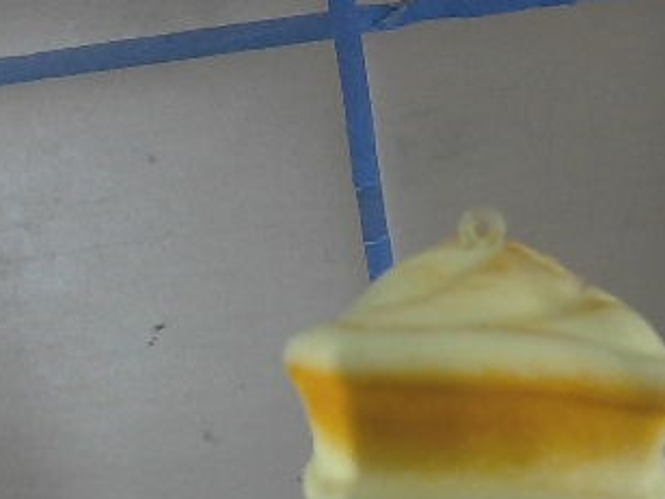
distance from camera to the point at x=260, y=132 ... 38 cm
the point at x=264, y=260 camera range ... 40 cm
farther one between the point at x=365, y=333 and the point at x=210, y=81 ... The point at x=210, y=81
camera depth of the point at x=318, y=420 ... 13 cm
